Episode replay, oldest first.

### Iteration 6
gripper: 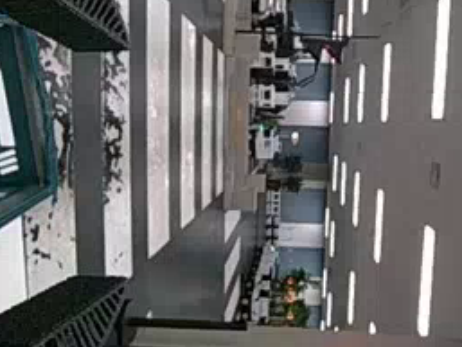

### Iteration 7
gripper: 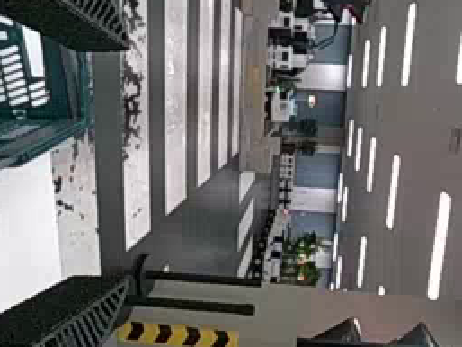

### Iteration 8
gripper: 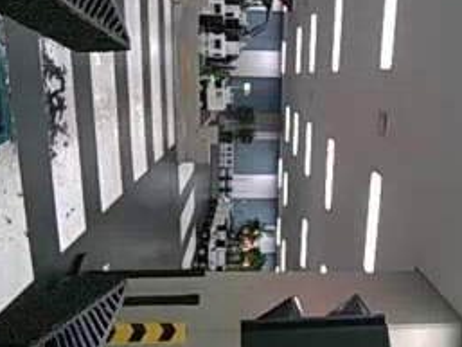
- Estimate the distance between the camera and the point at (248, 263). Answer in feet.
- 35.8ft.
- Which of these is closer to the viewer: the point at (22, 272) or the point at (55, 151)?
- The point at (22, 272).
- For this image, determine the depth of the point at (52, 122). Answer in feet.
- 8.2ft.
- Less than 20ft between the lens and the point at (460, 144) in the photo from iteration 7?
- Yes.
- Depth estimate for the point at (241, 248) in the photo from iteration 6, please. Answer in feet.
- 29.6ft.
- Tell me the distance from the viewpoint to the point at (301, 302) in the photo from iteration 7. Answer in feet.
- 9.7ft.
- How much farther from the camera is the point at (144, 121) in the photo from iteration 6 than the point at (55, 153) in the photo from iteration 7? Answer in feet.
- 4.1ft.
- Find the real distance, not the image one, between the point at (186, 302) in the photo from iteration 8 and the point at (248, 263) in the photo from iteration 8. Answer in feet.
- 28.2ft.
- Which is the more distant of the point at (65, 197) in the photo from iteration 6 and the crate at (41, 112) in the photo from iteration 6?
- The point at (65, 197) in the photo from iteration 6.
